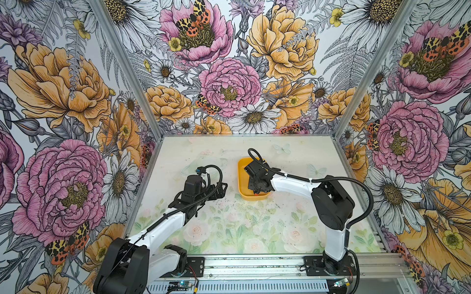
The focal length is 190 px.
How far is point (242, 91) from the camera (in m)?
1.037
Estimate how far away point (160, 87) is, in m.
1.016
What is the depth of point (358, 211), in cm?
93.1
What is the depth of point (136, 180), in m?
1.018
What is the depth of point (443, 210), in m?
0.626
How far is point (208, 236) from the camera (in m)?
0.834
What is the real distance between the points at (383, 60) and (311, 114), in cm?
41.3
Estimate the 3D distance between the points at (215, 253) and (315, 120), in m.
0.961
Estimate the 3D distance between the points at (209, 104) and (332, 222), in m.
0.872
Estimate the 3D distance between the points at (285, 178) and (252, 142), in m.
0.607
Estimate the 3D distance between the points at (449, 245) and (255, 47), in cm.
103.4
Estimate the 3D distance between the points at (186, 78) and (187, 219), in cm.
71.1
